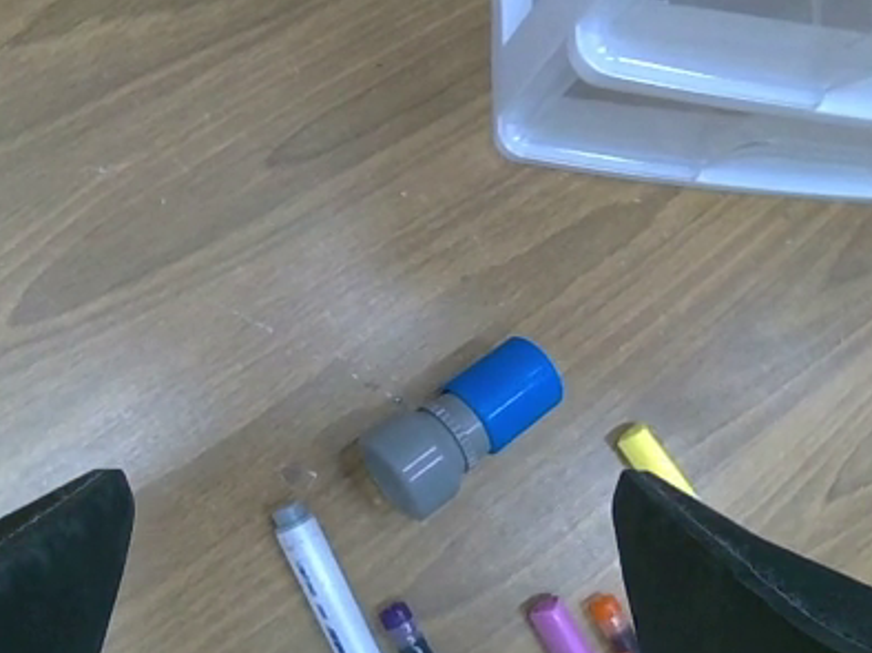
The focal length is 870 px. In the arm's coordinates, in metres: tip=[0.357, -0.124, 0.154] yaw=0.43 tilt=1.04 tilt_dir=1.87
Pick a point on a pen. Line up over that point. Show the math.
Pen: at (295, 525)
Going straight down, the gripper lands at: (293, 503)
Error right in the picture ≈ 0.000 m
Error up in the picture ≈ -0.007 m
Picture right, in the arm's axes = (cos(yaw), sin(yaw)) = (cos(0.43), sin(0.43)) = (0.909, 0.417)
Picture up, in the arm's axes = (-sin(yaw), cos(yaw)) = (-0.417, 0.909)
Move = error right * picture right + error up * picture up = 0.000 * (0.909, 0.417) + (-0.007) * (-0.417, 0.909) = (0.003, -0.006) m
Goal = tip + move = (0.357, -0.124) + (0.003, -0.006) = (0.360, -0.130) m
Distance to move = sqrt(0.003^2 + (-0.006)^2) = 0.007 m
Lined up already (within 0.02 m)? 0.007 < 0.02, so yes
